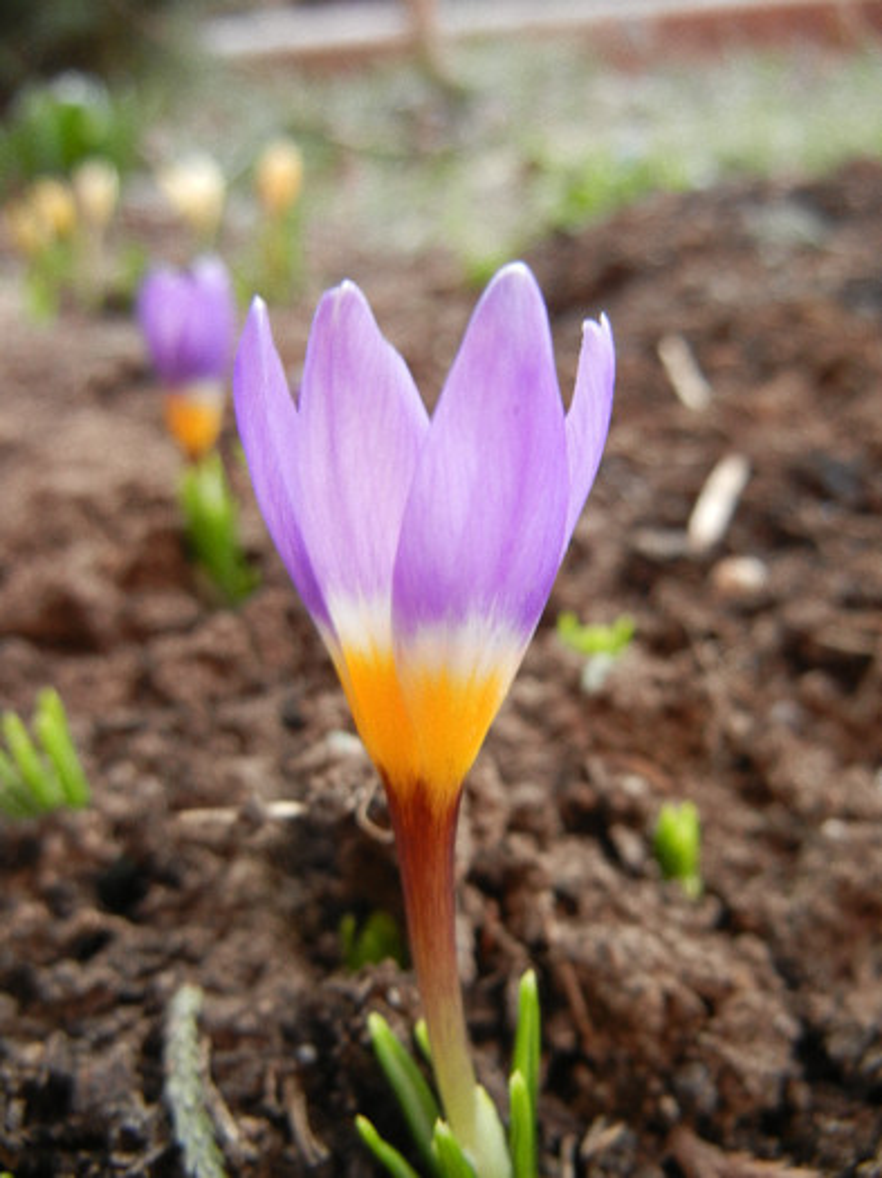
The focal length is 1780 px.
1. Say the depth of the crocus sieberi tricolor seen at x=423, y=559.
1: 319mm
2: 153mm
2: 153mm
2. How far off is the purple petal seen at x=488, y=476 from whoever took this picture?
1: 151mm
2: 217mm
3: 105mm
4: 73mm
1: 151mm
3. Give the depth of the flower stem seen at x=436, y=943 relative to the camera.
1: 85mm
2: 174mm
2: 174mm
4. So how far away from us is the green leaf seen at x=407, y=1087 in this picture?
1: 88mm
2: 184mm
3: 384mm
2: 184mm
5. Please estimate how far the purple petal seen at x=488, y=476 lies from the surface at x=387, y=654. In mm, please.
20mm
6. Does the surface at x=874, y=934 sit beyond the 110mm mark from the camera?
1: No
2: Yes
2: Yes
